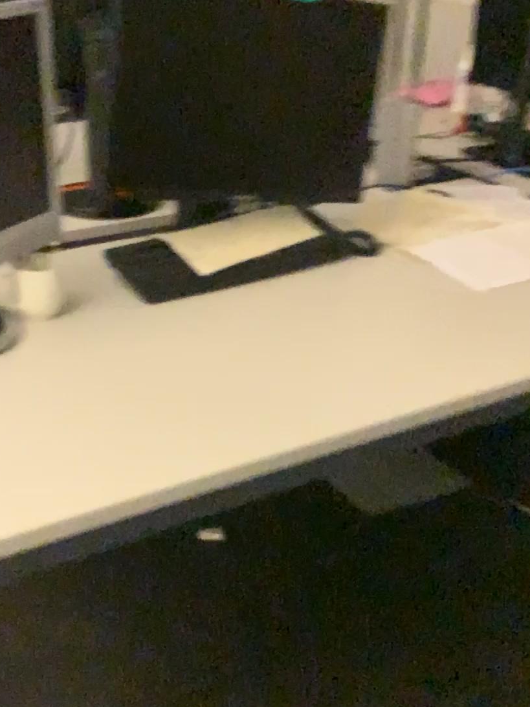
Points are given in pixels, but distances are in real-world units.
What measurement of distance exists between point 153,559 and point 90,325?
824 mm

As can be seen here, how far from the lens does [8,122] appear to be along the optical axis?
4.96 feet

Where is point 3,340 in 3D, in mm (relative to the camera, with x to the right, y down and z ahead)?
(-397, -19, 1556)

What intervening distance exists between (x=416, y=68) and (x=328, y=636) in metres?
1.28

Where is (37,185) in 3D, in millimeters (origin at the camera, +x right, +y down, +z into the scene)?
(-357, -264, 1602)

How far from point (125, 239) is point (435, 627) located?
1021mm

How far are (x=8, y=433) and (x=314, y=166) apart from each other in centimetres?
85

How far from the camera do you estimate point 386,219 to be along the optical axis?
213cm

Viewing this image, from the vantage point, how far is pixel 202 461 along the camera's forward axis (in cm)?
130

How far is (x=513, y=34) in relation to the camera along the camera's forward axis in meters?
2.58

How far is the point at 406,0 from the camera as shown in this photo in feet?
7.50

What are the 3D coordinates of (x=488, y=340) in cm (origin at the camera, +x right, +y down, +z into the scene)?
(35, -2, 165)

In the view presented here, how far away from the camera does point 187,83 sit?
1.71m

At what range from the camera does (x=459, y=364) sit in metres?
1.57

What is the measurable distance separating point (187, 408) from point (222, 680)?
78 cm

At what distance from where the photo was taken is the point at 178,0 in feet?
5.45

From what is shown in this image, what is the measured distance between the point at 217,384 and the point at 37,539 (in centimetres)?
41

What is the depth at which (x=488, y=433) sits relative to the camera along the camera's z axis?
239 centimetres
